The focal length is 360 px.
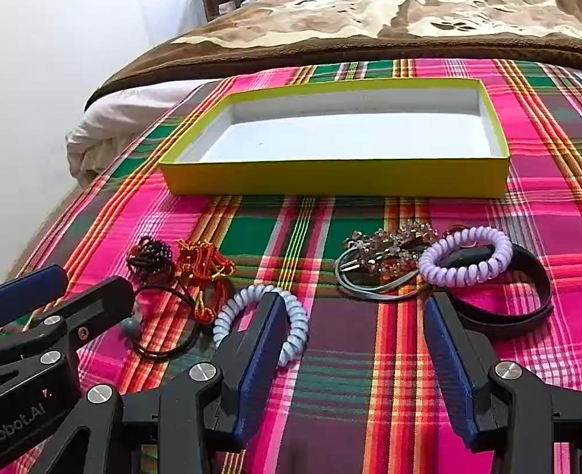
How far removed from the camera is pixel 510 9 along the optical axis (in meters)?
0.919

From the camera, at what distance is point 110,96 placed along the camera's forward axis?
0.743 meters

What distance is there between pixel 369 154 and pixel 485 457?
239 millimetres

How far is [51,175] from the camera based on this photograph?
131.4cm

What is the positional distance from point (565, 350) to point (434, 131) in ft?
0.732

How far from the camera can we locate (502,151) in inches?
8.35

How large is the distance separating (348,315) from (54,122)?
163.7 centimetres

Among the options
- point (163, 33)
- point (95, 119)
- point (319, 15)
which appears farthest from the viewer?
point (163, 33)

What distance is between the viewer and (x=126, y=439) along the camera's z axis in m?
0.069

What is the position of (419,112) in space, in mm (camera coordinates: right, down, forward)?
(125, -123, 325)

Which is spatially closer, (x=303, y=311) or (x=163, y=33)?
(x=303, y=311)

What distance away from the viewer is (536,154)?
0.239m

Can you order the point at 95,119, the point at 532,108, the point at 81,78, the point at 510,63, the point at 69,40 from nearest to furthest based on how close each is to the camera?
the point at 532,108
the point at 510,63
the point at 95,119
the point at 69,40
the point at 81,78

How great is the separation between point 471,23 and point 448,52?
1.630 feet

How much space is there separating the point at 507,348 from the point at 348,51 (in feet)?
1.906

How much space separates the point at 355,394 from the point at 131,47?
2.081 metres

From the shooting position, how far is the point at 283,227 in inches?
9.90

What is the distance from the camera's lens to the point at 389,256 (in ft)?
0.643

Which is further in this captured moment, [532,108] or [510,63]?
[510,63]

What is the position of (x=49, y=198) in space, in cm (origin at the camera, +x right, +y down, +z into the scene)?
(-106.7, -14.1, 130.9)

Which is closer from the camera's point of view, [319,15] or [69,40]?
[319,15]

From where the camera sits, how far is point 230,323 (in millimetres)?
197

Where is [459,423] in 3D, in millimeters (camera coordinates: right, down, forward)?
(37, 45, 70)
